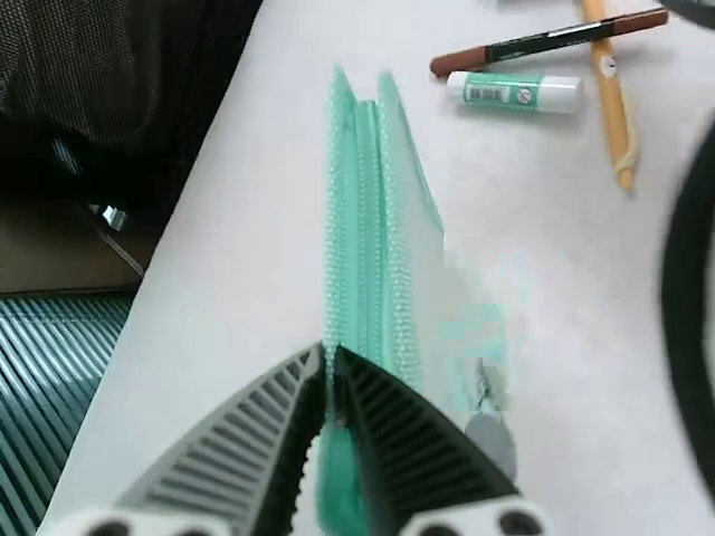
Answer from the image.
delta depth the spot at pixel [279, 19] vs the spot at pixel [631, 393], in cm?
11.7 cm

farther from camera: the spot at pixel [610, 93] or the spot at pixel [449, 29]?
The spot at pixel [449, 29]

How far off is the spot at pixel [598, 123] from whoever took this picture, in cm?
29.0 cm

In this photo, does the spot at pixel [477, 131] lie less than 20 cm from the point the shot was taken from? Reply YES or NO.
NO

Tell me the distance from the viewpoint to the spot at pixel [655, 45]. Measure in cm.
27.6 cm

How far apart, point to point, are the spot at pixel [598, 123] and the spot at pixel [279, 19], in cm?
24.4 cm

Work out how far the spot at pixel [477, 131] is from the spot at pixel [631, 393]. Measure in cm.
17.6 cm

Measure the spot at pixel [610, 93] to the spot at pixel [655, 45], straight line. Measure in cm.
3.3 cm

